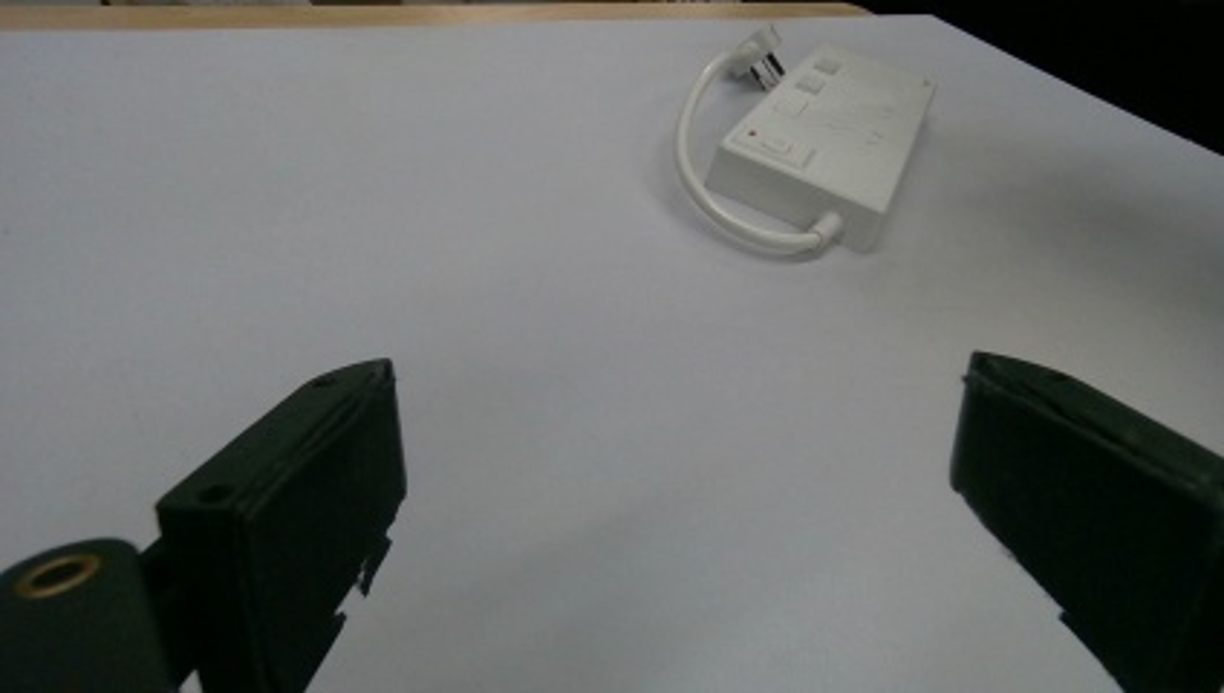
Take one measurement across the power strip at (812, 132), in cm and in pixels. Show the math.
Real span: about 8.2 cm
Opposite edges: (755, 110), (903, 169)
Span in the image = sqrt((903 - 755)^2 + (169 - 110)^2) = 159 px
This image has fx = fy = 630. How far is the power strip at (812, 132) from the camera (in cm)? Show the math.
Depth = focal length * real span / span in the image = 630 * 8.2 / 159 = 32.5 cm
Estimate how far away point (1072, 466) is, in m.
0.072
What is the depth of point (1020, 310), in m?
0.287
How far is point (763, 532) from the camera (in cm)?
18.1
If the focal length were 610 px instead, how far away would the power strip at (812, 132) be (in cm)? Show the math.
Depth = focal length * real span / span in the image = 610 * 8.2 / 159 = 31.5 cm
